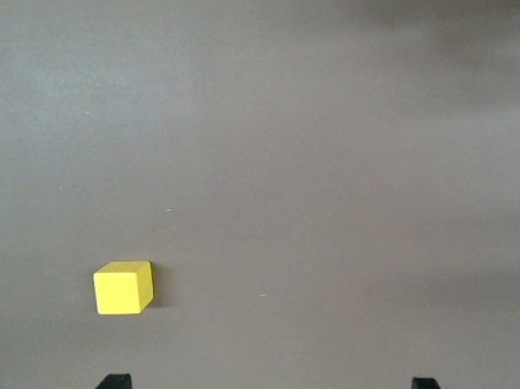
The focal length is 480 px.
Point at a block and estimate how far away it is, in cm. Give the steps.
Pixel: (122, 289)
Edges: (94, 288), (153, 288)
Apparent span = 153 − 94 = 59 px
True span ≈ 6.5 cm
Depth = focal length × true span / apparent span = 480 × 6.5 / 59 = 52.9 cm
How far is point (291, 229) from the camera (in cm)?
56.5
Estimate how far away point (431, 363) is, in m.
0.59
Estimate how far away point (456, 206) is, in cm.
55.8
